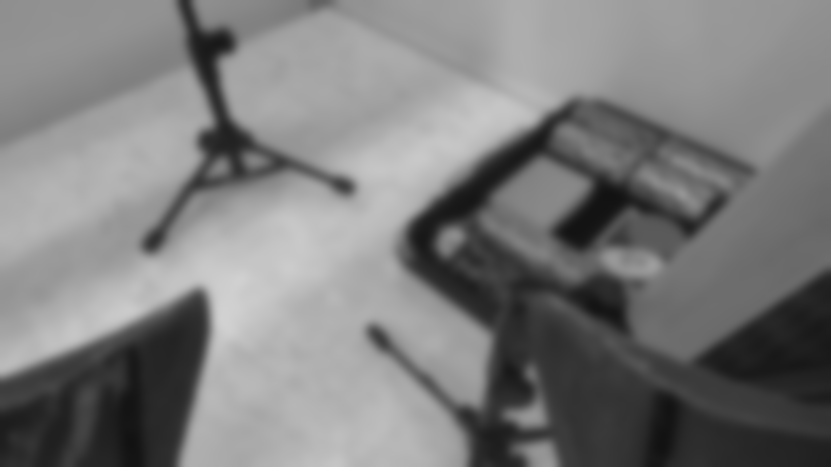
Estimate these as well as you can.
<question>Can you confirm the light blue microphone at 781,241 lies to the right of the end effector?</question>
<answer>yes</answer>
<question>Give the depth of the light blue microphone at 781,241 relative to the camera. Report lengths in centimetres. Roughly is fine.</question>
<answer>15 cm</answer>
